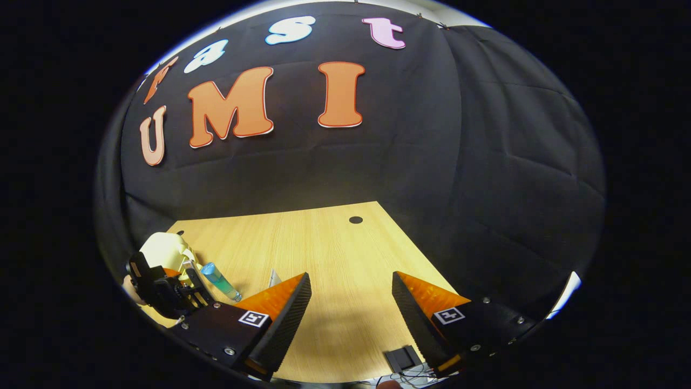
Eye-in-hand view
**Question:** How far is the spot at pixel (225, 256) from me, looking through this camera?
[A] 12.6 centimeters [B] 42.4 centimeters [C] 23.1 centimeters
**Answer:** B

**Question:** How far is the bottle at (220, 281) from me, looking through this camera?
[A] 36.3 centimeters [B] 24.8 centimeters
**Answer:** B

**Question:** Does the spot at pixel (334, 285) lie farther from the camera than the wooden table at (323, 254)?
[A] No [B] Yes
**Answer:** A

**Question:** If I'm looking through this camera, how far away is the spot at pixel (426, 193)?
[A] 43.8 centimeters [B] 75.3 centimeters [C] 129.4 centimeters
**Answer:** B

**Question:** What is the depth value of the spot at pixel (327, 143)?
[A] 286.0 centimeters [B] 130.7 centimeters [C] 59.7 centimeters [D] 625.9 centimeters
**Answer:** C

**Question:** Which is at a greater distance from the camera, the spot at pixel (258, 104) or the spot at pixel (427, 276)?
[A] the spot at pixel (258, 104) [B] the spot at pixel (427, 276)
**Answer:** A

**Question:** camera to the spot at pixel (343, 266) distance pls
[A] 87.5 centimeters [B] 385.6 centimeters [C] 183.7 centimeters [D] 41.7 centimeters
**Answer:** D

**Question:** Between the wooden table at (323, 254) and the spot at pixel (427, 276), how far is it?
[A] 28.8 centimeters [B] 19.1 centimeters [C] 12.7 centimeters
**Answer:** A

